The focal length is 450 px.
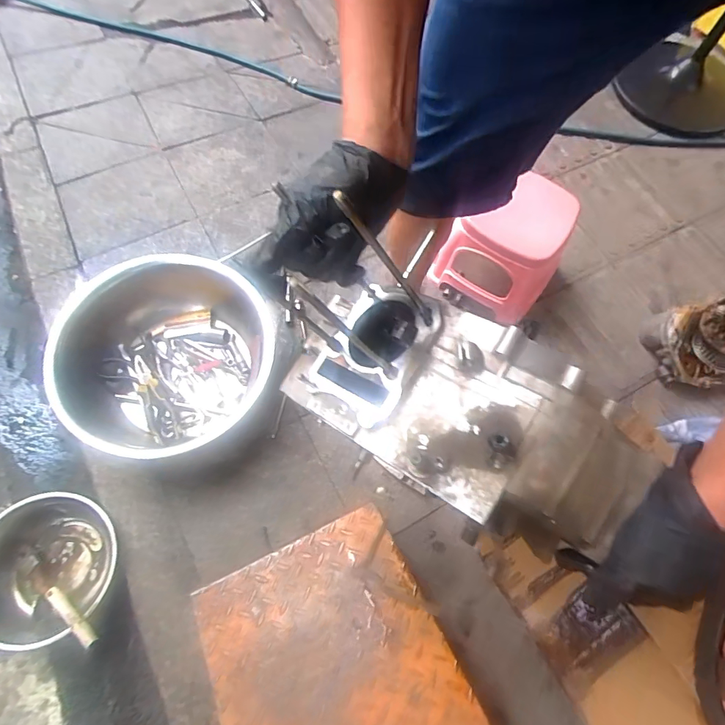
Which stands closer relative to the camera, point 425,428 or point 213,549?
point 425,428

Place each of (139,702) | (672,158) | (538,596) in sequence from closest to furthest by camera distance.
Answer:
1. (538,596)
2. (139,702)
3. (672,158)

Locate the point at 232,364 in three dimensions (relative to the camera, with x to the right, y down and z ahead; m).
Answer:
(-0.281, 0.004, 0.978)

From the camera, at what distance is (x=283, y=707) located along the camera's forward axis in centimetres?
69.5

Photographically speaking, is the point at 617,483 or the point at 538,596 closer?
the point at 617,483

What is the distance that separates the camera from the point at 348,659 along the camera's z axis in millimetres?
732

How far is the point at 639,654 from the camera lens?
20.62 inches

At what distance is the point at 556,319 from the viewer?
1.122 metres

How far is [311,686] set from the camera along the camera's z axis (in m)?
0.710

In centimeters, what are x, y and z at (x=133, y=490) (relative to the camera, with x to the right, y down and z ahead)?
(-45.5, 25.4, 89.6)

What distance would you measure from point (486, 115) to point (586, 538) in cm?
43.6

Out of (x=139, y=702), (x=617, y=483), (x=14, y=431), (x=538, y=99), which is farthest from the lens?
(x=14, y=431)

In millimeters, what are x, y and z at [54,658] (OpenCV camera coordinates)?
(-547, 526, 802)

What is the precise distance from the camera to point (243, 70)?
142.3 cm

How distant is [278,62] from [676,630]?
1682 mm

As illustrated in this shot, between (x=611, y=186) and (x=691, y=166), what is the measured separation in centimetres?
26.3

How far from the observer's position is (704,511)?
0.291m

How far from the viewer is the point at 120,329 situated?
93.1cm

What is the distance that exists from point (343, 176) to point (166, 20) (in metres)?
1.664

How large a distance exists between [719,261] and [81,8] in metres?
2.069

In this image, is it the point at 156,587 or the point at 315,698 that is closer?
the point at 315,698

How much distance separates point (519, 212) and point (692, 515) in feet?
2.482

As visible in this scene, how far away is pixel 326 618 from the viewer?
2.516ft
